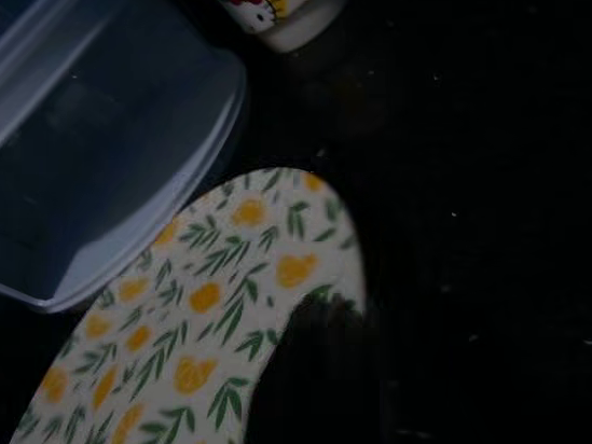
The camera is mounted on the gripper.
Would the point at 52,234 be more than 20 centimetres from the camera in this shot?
Yes

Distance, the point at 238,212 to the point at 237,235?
Roughly 1.1 centimetres

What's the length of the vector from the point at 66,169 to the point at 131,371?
Roughly 23.0 centimetres

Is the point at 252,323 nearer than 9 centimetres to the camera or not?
No

